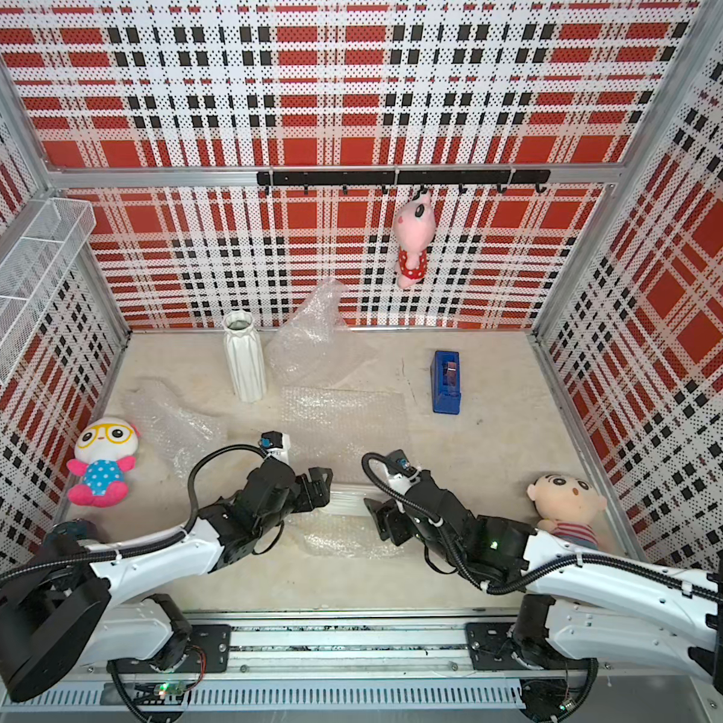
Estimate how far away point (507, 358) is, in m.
1.20
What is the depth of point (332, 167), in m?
0.92
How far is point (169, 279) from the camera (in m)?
1.16
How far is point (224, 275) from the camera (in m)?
1.15
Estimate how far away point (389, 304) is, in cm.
125.1
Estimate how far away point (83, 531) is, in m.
0.81
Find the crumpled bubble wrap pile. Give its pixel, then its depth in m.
(316, 347), 1.200 m
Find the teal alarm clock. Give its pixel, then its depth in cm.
(81, 528), 80.5 cm
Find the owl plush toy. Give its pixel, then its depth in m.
(106, 447), 0.927 m
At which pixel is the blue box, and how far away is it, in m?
(447, 399), 1.025 m
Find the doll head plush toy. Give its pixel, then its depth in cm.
(568, 508), 84.1 cm
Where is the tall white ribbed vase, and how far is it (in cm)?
(245, 358), 96.8 cm
